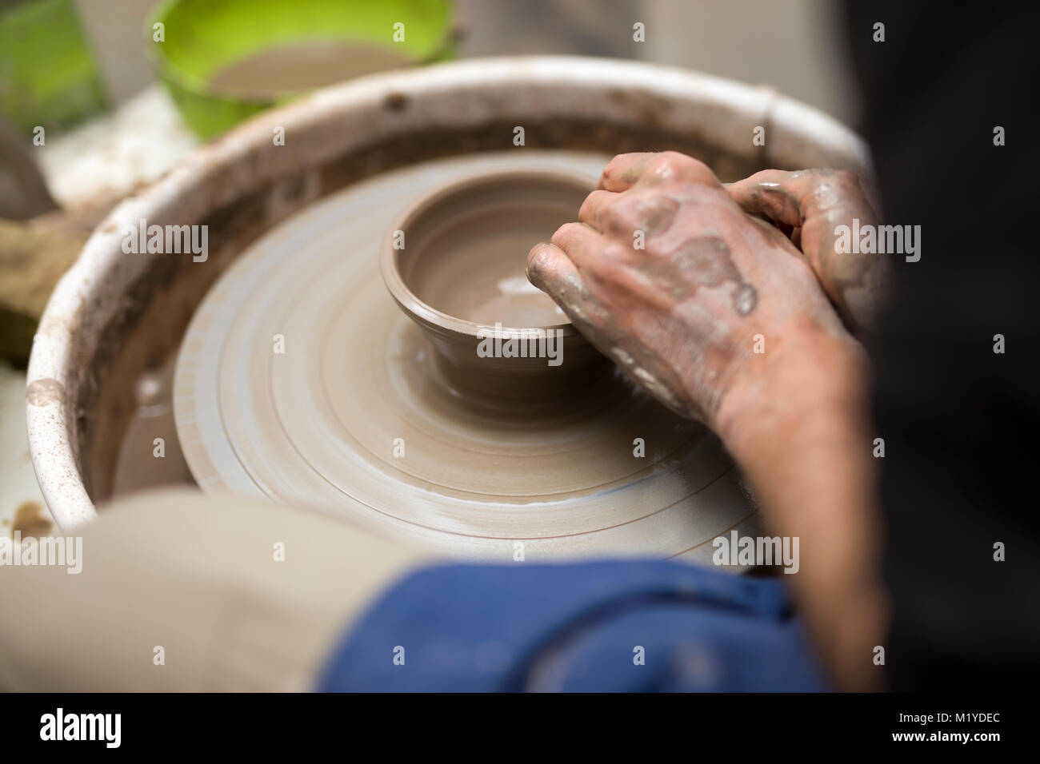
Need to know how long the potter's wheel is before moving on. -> 29.0 cm
